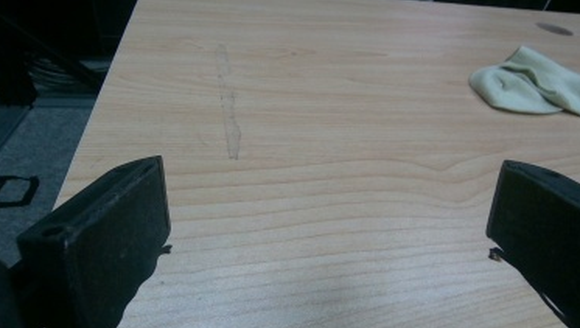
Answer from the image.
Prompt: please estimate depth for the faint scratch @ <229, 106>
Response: Roughly 227 mm.

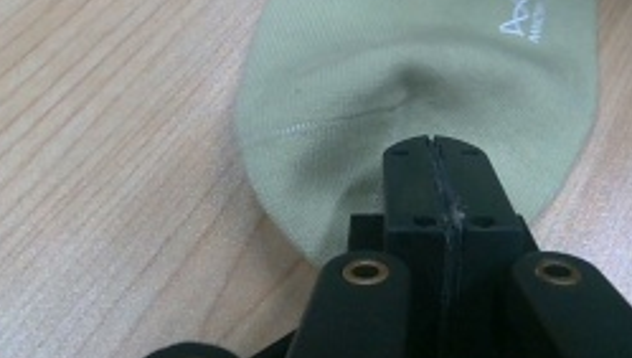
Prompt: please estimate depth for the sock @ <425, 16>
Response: Roughly 121 mm.

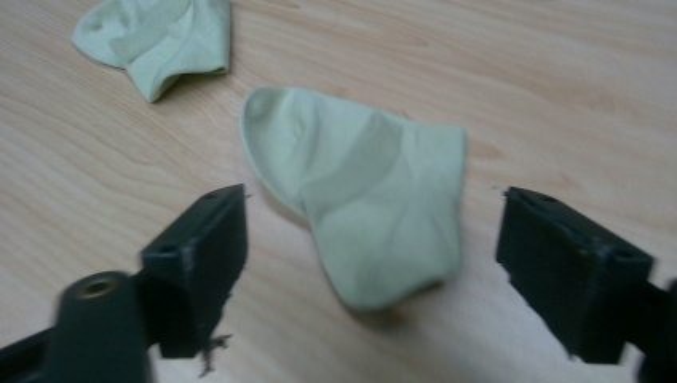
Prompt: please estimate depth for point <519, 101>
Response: Roughly 196 mm.

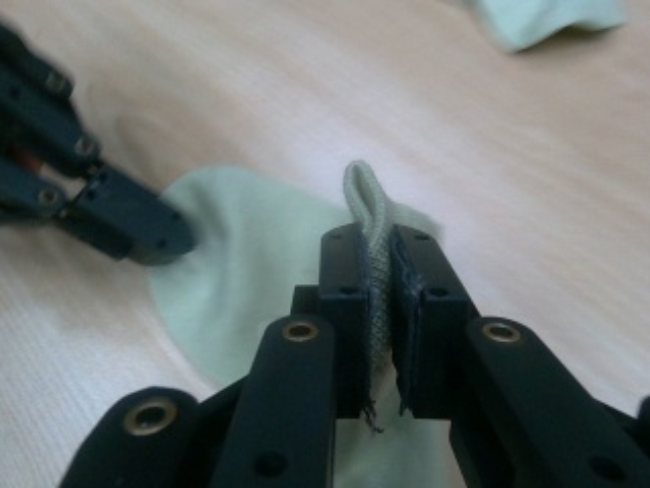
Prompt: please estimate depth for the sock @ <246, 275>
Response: Roughly 155 mm.

